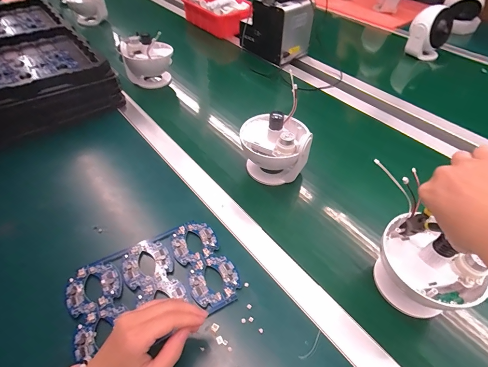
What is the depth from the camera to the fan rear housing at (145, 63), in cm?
72.4
